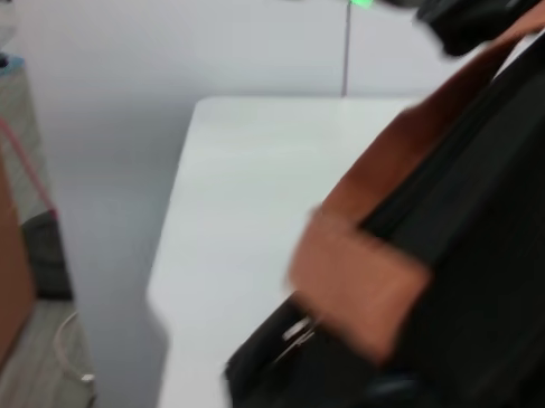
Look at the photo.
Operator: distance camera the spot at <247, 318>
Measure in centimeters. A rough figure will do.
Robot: The depth is 51 cm.
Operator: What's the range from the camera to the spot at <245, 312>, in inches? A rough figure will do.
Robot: The camera is 20 in from the spot at <245, 312>.
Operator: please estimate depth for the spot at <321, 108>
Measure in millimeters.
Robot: About 816 mm.
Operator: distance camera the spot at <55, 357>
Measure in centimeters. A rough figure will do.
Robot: Approximately 159 cm.
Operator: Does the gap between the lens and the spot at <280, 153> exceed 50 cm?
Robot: yes
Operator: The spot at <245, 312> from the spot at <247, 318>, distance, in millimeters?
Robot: Just about 7 mm.
